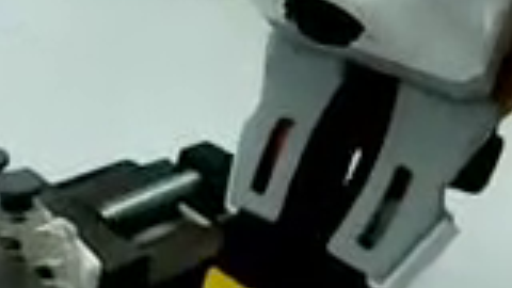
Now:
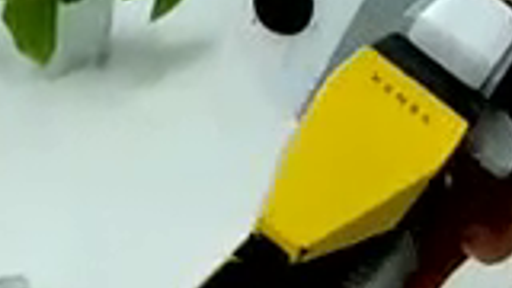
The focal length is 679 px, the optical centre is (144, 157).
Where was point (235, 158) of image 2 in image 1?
hidden
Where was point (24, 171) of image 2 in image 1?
hidden
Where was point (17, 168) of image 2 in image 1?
hidden
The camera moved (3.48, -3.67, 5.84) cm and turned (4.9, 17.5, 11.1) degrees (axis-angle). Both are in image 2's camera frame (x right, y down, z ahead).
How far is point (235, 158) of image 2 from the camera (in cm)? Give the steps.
Same point in image 1: hidden, so can't triangulate
Depth by eye ≈ 55.5 cm
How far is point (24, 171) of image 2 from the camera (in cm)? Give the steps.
Same point in image 1: hidden, so can't triangulate
Depth by eye ≈ 51.0 cm
